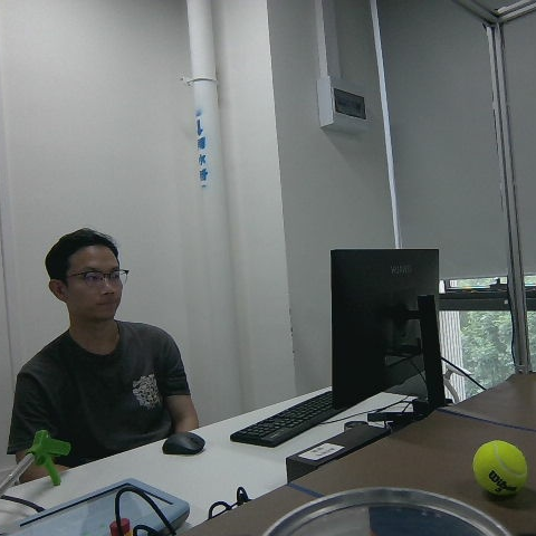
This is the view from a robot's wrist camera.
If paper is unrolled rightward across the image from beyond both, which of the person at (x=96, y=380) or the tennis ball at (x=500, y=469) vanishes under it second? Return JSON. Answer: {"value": "the tennis ball"}
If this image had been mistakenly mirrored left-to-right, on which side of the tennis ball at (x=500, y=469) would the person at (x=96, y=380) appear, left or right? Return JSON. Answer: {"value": "right"}
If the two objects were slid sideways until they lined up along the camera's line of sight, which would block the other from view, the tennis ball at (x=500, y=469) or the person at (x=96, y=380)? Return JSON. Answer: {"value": "the tennis ball"}
